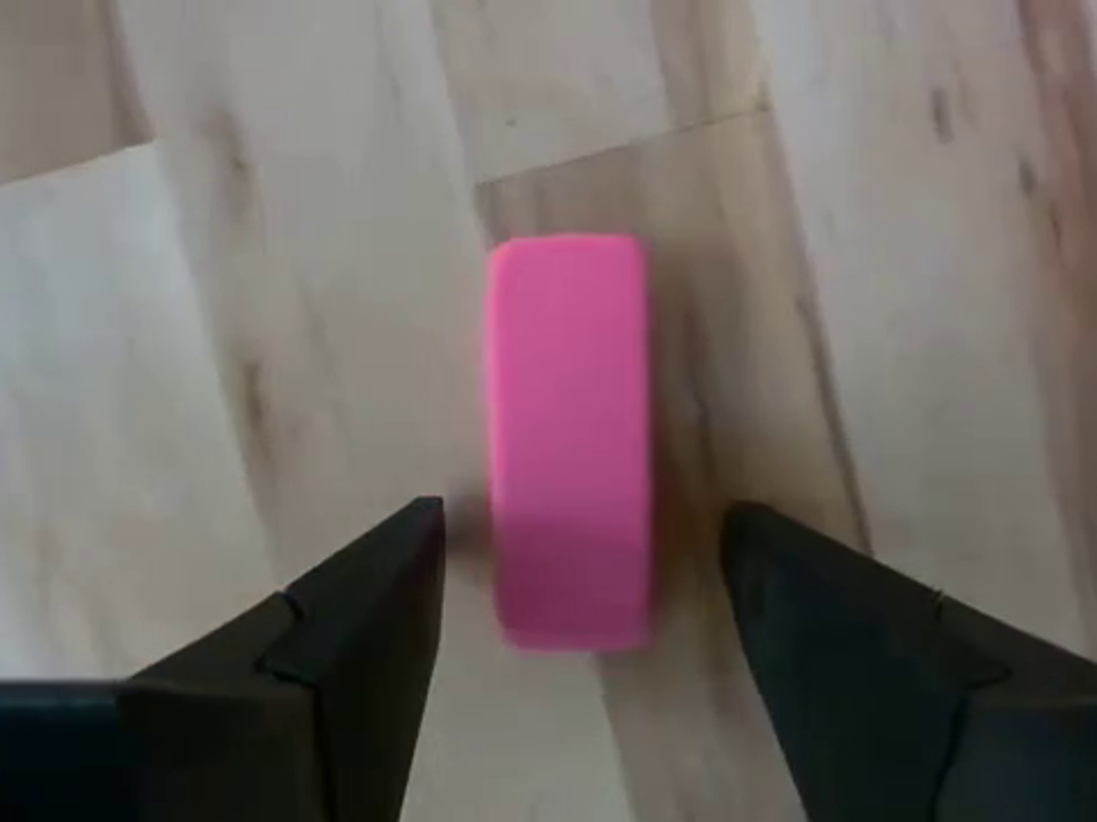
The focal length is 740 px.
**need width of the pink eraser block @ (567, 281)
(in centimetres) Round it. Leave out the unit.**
2

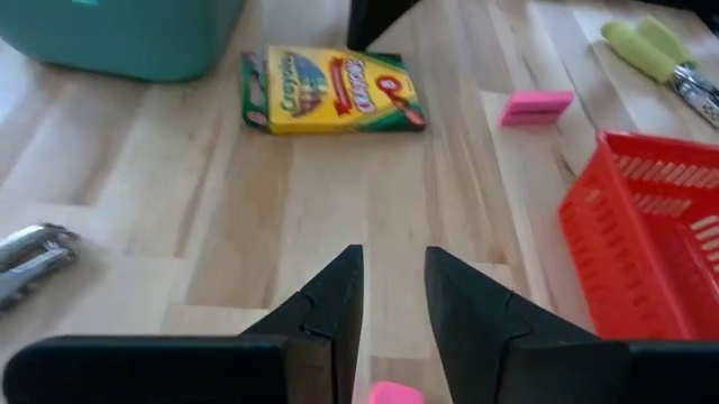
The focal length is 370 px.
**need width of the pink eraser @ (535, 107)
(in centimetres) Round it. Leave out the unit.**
3

